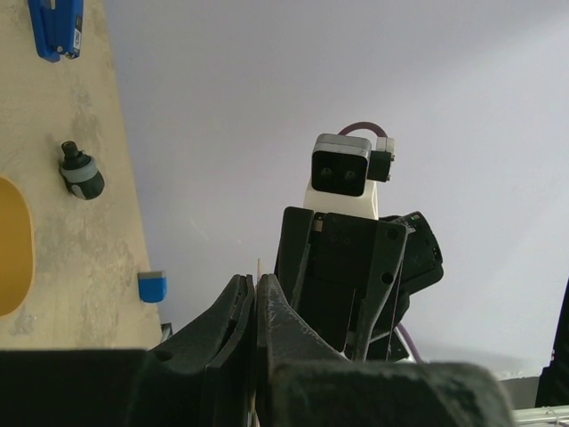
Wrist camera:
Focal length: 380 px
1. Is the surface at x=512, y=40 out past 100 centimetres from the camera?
nope
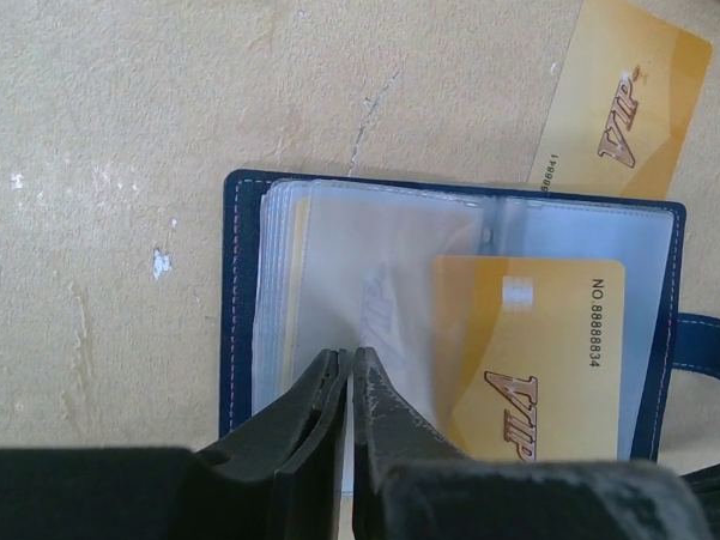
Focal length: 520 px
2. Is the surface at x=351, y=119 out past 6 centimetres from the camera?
yep
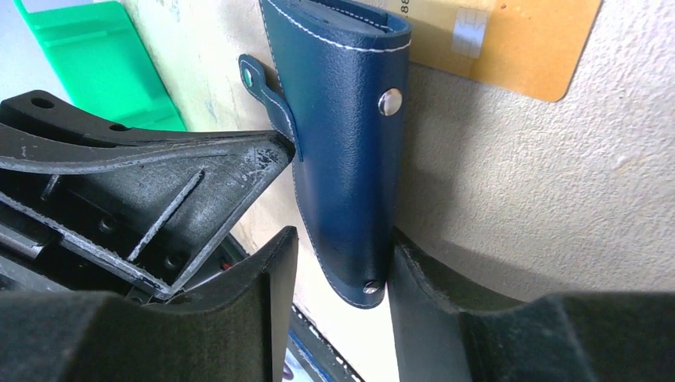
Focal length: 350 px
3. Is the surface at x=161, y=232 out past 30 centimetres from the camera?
nope
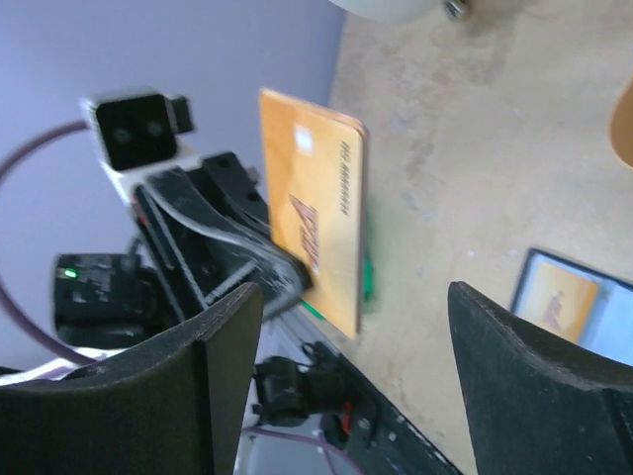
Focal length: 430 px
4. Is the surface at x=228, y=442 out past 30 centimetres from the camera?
nope
